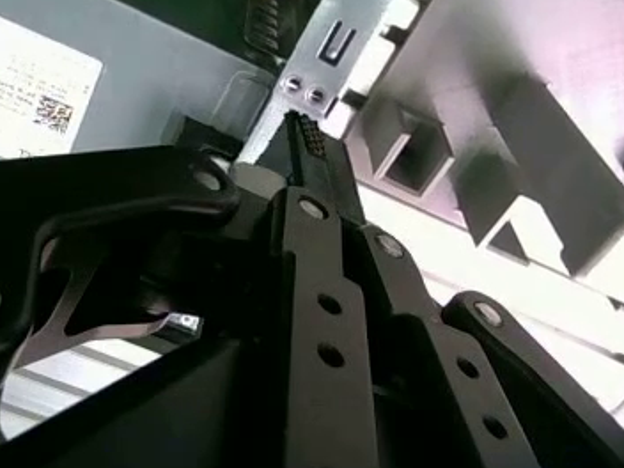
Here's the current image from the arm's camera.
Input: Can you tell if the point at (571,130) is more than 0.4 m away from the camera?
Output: No
